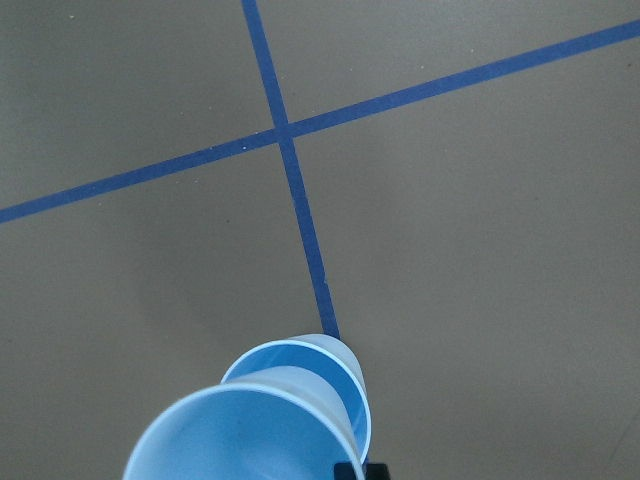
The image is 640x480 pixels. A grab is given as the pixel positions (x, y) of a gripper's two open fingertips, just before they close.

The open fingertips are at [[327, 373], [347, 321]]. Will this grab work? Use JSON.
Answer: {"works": true}

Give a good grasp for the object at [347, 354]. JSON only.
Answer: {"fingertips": [[325, 367], [351, 329]]}

